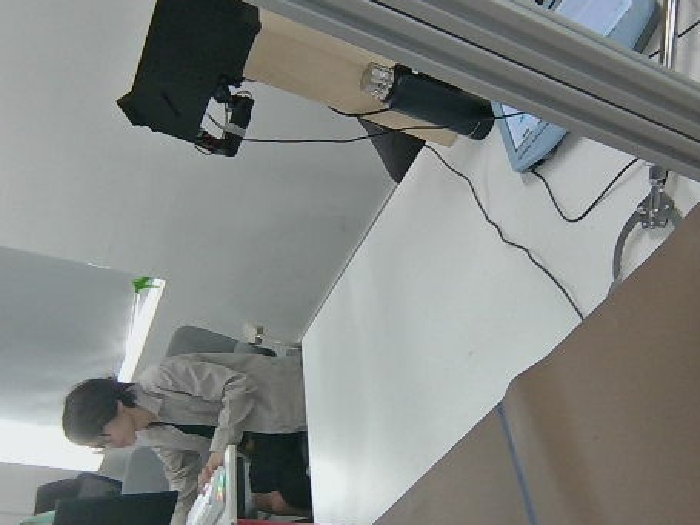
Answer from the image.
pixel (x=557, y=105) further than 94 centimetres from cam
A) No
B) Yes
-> A
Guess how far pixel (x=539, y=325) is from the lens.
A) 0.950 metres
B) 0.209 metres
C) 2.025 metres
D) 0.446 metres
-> A
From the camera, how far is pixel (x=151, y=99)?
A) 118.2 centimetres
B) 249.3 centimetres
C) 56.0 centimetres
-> A
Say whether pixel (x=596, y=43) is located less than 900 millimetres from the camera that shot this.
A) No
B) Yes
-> B
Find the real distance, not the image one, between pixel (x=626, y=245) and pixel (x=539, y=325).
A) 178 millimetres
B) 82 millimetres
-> A
